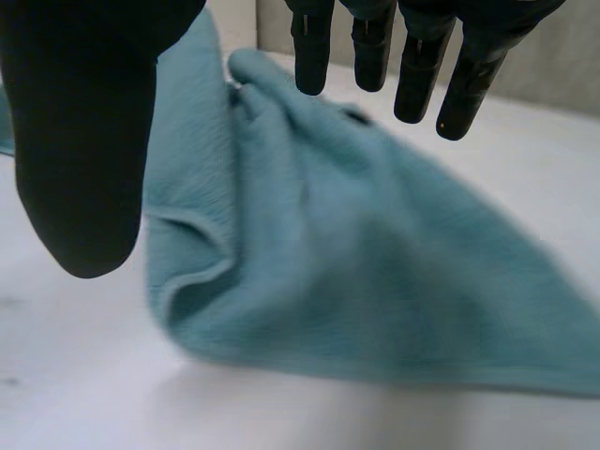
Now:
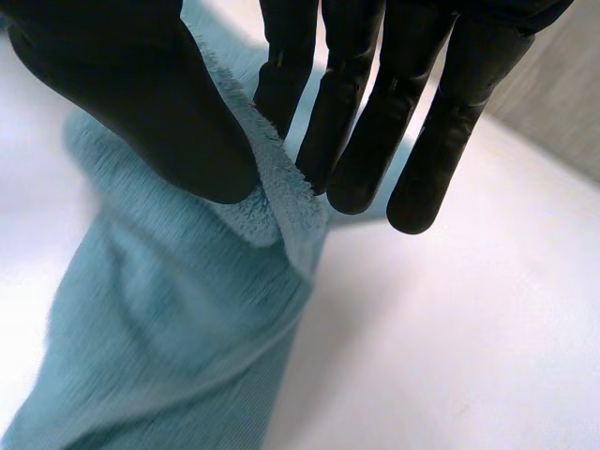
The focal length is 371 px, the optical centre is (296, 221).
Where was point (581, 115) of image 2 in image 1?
out of view
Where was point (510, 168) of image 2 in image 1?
[546, 140]
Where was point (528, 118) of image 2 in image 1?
[543, 87]
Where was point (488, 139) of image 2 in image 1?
[510, 119]
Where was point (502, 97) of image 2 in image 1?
[509, 76]
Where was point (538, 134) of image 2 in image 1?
[561, 99]
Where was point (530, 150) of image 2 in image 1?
[558, 117]
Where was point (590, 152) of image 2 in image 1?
out of view
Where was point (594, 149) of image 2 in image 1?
out of view
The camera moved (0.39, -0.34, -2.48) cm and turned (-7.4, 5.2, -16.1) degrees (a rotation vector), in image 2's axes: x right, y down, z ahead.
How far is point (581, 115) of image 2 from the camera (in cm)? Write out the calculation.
Same point in image 1: out of view, so can't triangulate
Depth by eye ≈ 53.0 cm
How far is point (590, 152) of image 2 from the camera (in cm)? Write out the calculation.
Same point in image 1: out of view, so can't triangulate
Depth by eye ≈ 53.5 cm
